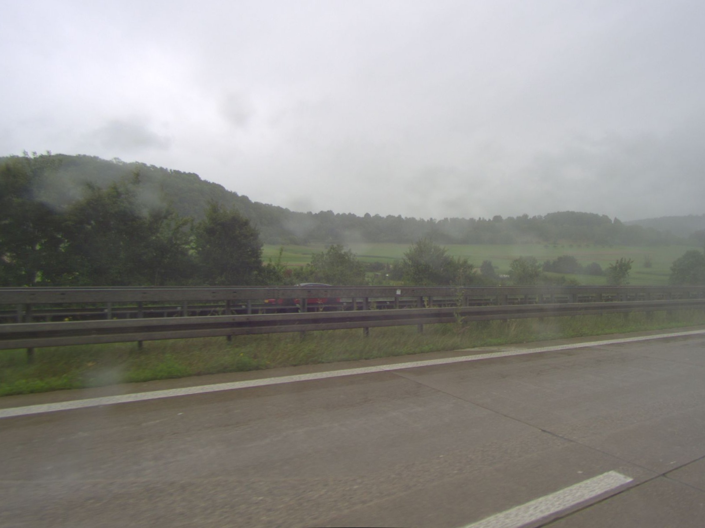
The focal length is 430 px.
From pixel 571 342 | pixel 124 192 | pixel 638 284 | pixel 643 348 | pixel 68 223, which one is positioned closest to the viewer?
pixel 643 348

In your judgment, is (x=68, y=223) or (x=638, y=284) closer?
(x=638, y=284)

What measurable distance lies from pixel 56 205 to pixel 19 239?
9.94 feet

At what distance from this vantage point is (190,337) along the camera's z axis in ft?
23.8

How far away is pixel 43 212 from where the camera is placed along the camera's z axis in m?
25.0

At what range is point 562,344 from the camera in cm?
877

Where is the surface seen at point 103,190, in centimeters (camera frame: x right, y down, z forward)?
(-1538, -439, 2708)

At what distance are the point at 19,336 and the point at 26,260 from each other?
79.7ft

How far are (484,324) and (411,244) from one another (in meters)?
33.8

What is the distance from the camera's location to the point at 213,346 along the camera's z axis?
22.1 ft

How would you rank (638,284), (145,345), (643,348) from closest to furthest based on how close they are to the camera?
(145,345) → (643,348) → (638,284)

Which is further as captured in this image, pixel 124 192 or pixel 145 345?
pixel 124 192

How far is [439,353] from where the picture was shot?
8.43 meters

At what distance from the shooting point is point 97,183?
1090 inches

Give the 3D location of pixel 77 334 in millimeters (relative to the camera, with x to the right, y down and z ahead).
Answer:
(-3707, 909, 5893)

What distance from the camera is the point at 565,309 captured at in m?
11.2

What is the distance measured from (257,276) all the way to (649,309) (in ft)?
82.7

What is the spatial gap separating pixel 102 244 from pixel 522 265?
41.0 metres

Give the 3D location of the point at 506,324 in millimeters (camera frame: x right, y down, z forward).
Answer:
(3660, 1369, 10219)

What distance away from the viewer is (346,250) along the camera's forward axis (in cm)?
6490

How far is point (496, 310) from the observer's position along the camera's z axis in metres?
9.95

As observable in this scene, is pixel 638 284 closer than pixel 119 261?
Yes

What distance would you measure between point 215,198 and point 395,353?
88.0 ft
